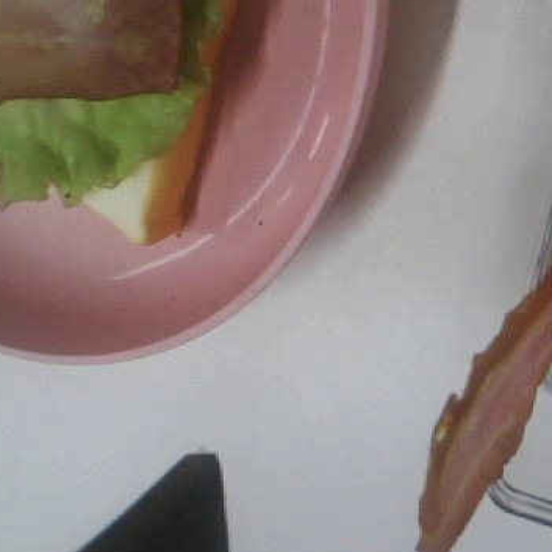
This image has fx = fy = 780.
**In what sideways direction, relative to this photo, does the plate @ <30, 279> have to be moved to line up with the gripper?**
Right.

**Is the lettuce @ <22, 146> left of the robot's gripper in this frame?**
Yes.

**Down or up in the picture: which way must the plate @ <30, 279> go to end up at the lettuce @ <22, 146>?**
Up.

